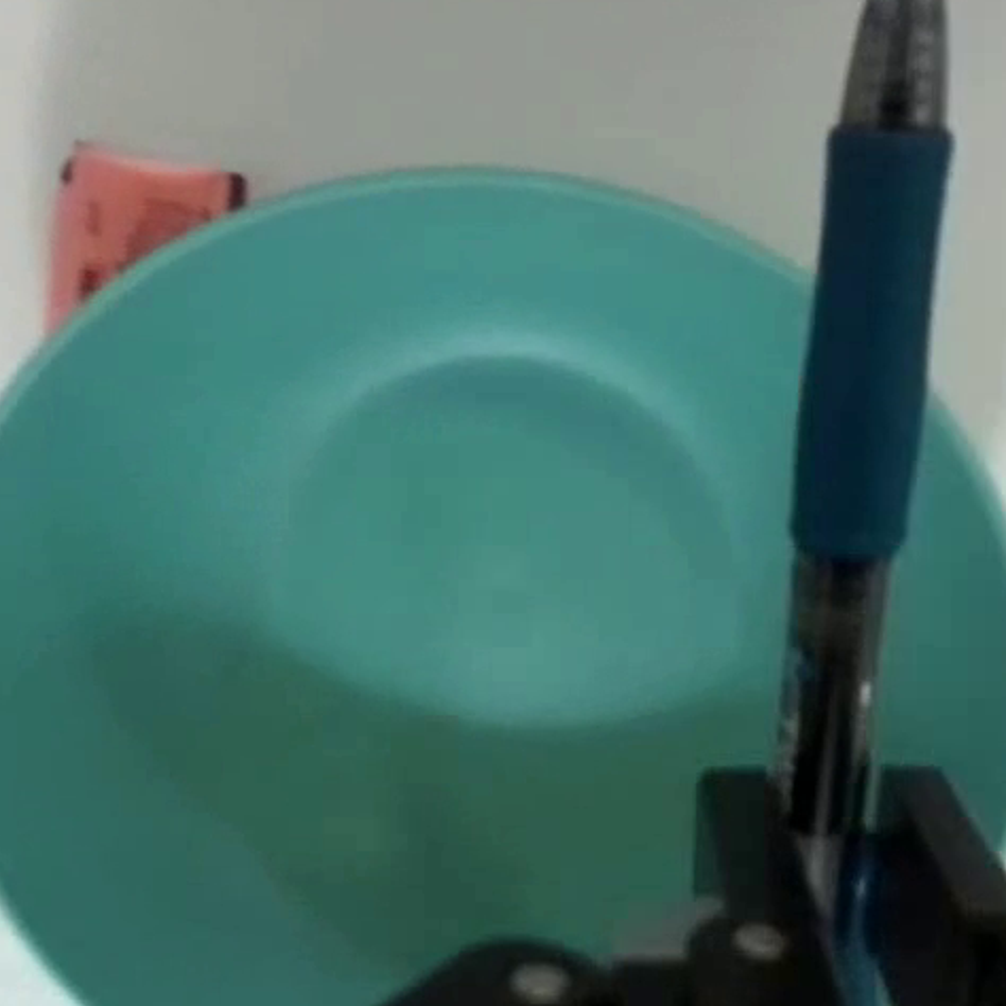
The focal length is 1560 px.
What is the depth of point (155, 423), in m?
0.256
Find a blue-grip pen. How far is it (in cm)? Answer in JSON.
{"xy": [890, 143], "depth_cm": 13.8}
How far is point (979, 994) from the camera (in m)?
0.132
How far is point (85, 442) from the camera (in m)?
0.246
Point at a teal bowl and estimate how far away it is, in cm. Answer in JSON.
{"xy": [361, 578], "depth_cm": 29.3}
